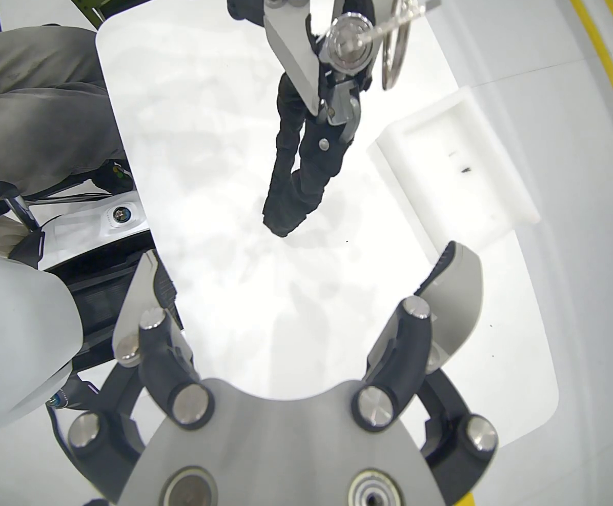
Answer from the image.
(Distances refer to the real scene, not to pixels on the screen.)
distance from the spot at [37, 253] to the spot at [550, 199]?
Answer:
202.5 cm
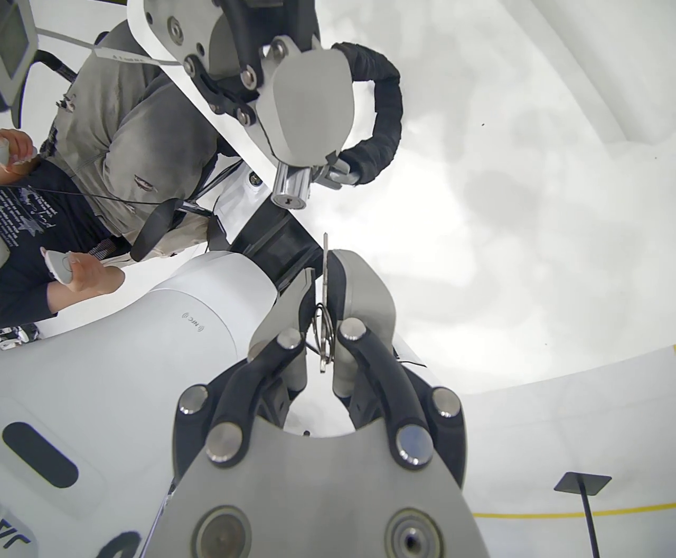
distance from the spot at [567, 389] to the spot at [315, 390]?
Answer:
161.6 cm
